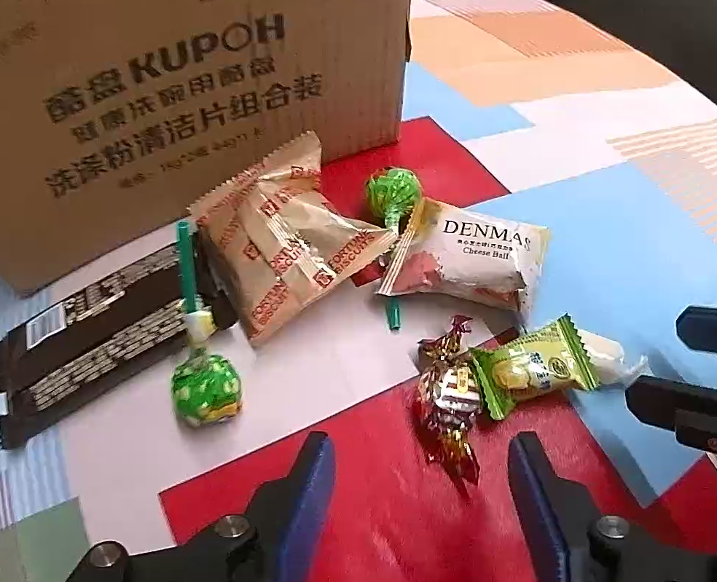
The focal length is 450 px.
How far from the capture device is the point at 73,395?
0.148m

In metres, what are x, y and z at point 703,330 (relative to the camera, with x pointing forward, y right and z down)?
(0.129, 0.127, 0.012)

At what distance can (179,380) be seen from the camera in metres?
0.143

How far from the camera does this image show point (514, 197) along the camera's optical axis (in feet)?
0.703

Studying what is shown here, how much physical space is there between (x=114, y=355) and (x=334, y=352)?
0.087 m

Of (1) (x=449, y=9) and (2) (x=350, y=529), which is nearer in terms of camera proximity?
(2) (x=350, y=529)

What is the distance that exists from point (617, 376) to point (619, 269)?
6.4 centimetres

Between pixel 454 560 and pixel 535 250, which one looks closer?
pixel 454 560

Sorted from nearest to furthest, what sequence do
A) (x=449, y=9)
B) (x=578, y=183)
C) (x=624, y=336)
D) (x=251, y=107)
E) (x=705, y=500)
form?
(x=705, y=500) < (x=624, y=336) < (x=251, y=107) < (x=578, y=183) < (x=449, y=9)

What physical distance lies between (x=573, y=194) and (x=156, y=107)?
20.8cm

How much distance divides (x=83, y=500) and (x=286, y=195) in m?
0.142

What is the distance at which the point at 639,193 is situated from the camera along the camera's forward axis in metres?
0.219

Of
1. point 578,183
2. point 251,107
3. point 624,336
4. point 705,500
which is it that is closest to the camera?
point 705,500

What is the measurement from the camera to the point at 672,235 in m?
0.198

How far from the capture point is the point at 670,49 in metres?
0.409

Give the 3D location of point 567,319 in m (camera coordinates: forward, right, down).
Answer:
(0.153, 0.077, 0.010)

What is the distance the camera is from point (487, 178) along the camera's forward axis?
0.224m

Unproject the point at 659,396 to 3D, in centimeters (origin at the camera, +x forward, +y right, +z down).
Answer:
(11.2, 9.2, 3.1)

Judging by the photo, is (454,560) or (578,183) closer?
(454,560)

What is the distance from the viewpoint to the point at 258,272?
16.6cm

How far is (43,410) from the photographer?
0.471ft

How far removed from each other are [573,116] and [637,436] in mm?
225

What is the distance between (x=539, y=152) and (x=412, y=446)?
7.36 inches
